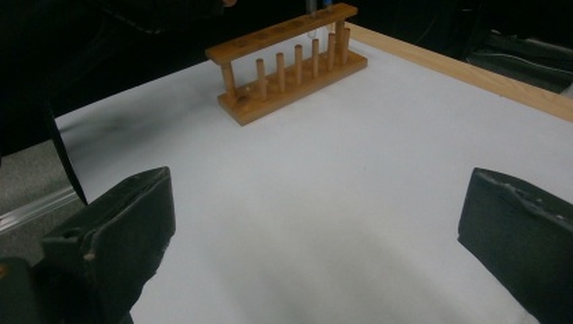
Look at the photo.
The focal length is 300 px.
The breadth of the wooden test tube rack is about 99mm.
